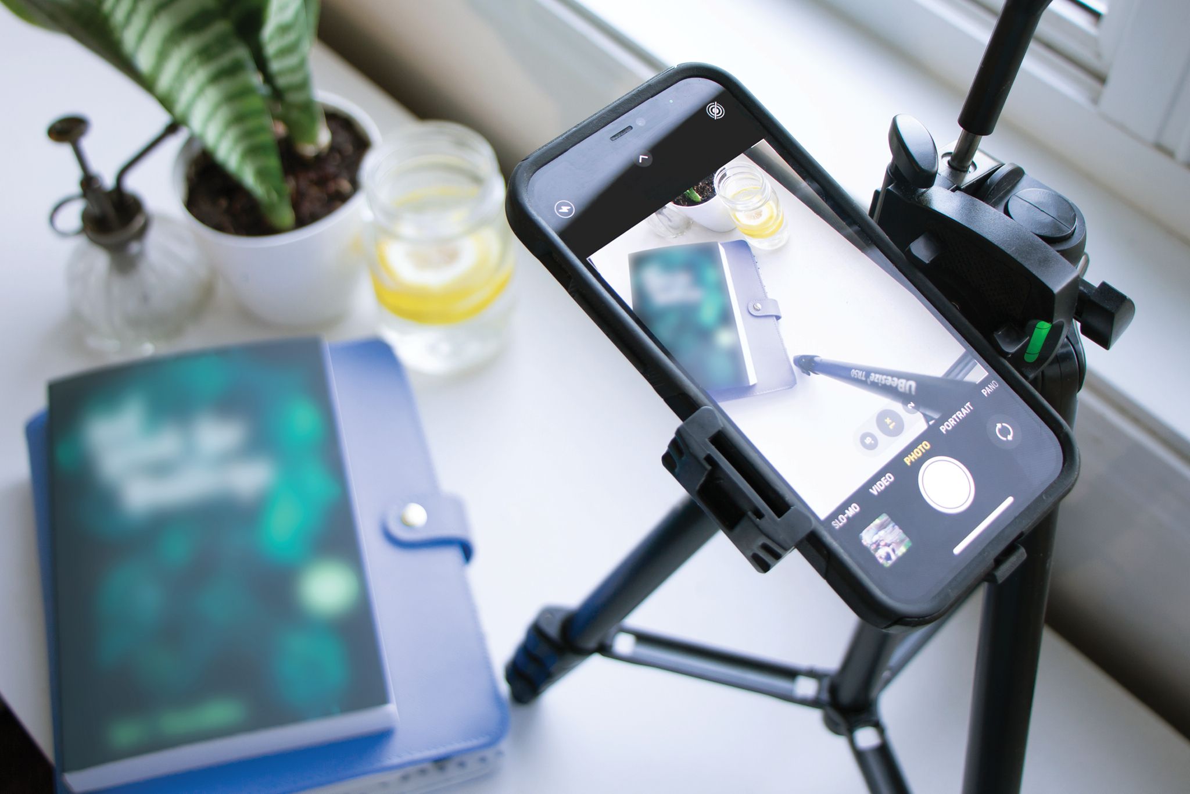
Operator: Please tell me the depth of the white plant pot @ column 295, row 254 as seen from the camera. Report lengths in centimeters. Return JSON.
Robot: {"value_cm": 52.3}
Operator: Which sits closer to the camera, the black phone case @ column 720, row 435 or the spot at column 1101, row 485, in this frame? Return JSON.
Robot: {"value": "black phone case @ column 720, row 435"}
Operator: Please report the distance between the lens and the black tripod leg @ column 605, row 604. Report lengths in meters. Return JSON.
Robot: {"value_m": 0.419}
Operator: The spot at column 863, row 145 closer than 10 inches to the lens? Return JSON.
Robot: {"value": false}
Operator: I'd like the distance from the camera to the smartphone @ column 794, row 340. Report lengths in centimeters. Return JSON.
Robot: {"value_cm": 35.8}
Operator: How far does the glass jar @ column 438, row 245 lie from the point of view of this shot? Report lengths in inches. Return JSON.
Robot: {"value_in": 20.7}
